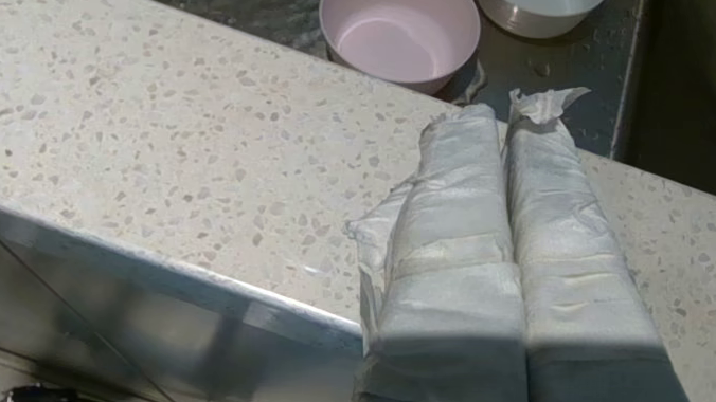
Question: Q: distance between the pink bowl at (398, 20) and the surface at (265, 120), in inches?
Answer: Approximately 12.8in.

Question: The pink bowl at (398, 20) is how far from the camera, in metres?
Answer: I'd estimate 0.552m.

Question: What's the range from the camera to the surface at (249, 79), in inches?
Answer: I'd estimate 10.4in.

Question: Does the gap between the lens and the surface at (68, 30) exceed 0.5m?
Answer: no

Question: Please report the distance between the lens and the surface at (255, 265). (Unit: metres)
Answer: About 0.233m.

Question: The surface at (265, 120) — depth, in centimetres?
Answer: The depth is 25.6cm.

